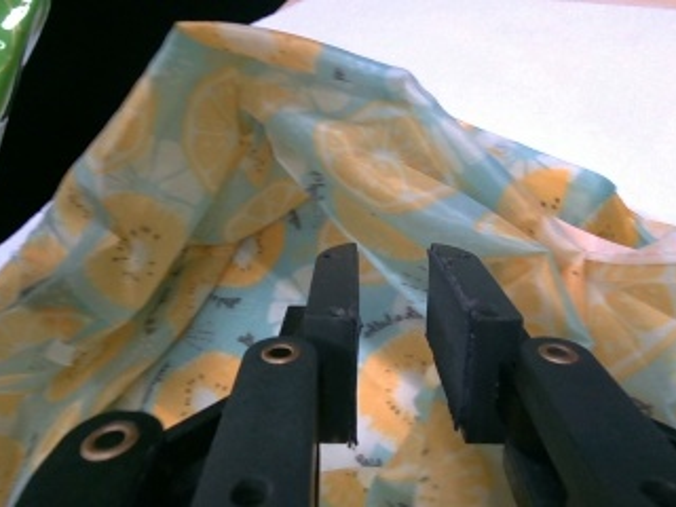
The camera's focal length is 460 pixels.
Query: Say the depth of pixel <224, 467>. Report lengths in mm. A rough figure will do.
Result: Roughly 49 mm.
Query: Pixel <503, 172> and pixel <144, 201>: which of them is farther from the lens?
Result: Pixel <144, 201>, I'd say.
Query: What distance separates pixel <224, 467> from pixel <87, 191> (mm)? A rough figure will do.
Result: I get 162 mm.
Query: Is pixel <87, 191> farther from the camera than pixel <486, 163>, or is it the other way around?
Result: My answer is pixel <87, 191>.
Query: Is pixel <201, 254> farther from the camera than pixel <148, 170>, or is it the other way around?
Result: Pixel <201, 254> is further away.
